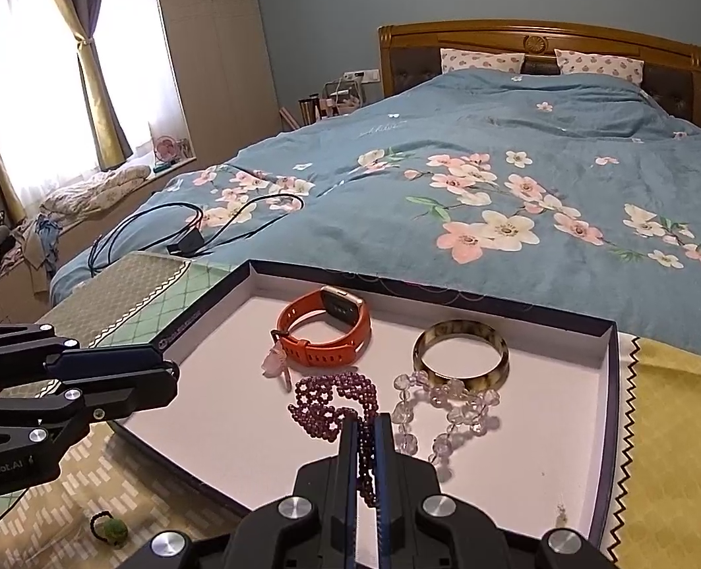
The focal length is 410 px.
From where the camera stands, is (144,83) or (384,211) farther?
(144,83)

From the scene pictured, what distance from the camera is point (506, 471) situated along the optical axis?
180 millimetres

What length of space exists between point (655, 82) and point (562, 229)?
164.4 cm

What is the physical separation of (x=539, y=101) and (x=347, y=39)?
1409 mm

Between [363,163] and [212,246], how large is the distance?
38.1 cm

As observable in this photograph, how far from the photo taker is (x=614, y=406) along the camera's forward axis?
16.8 cm

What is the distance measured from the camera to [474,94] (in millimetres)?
1586

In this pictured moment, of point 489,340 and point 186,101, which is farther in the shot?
point 186,101

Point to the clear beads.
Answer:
(447, 402)

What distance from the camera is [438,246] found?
0.495 meters

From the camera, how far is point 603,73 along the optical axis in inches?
54.45

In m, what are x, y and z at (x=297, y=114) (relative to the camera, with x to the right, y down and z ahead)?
(-0.396, -1.269, 2.804)

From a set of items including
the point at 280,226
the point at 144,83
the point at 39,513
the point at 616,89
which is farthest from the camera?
the point at 144,83

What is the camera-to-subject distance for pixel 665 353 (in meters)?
0.208

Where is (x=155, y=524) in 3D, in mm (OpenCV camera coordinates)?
(-111, 131, 178)

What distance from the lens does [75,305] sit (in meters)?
0.418

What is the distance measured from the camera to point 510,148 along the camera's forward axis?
82.0 centimetres

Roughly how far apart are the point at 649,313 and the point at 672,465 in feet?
0.859

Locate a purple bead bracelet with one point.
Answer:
[330, 402]
